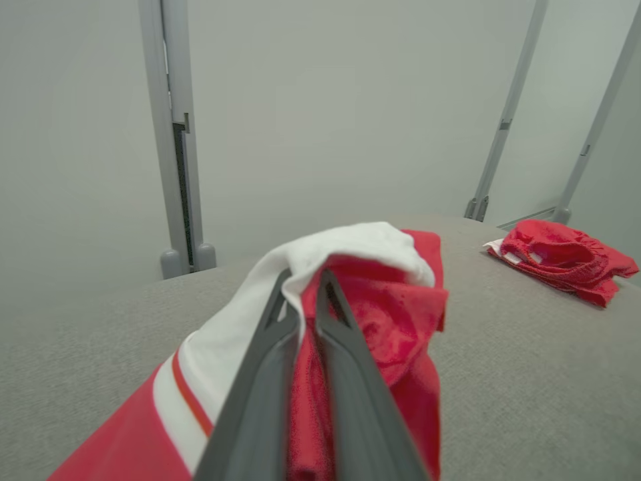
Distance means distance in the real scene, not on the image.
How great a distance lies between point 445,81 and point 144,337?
945 mm

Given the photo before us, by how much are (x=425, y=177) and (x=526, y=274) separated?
2.103 ft

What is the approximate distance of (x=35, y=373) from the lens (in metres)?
0.237

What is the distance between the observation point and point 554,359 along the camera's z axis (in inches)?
11.72

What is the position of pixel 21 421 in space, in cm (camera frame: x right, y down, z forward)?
(-20.0, 12.1, 20.0)

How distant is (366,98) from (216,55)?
0.362 m

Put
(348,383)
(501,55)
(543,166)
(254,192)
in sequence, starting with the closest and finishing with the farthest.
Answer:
(348,383) < (254,192) < (501,55) < (543,166)

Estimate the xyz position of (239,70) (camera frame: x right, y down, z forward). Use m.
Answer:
(-0.150, -0.314, 0.611)

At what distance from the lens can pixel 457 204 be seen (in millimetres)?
1187

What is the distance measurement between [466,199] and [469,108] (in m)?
0.330

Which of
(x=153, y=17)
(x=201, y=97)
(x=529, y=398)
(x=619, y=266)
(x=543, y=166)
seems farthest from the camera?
(x=543, y=166)

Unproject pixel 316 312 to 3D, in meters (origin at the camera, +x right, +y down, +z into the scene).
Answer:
(-0.001, 0.019, 0.084)

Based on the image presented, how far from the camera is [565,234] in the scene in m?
0.466

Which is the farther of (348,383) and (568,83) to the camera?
(568,83)

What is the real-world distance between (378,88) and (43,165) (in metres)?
0.695

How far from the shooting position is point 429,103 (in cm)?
90.4

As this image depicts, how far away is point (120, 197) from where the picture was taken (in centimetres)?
58.7

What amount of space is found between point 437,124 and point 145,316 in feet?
3.014

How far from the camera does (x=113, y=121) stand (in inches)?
21.06

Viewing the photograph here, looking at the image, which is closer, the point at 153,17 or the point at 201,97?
the point at 153,17

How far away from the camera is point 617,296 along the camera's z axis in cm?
41.5

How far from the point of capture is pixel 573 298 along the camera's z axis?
400mm

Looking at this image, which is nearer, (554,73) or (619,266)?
(619,266)
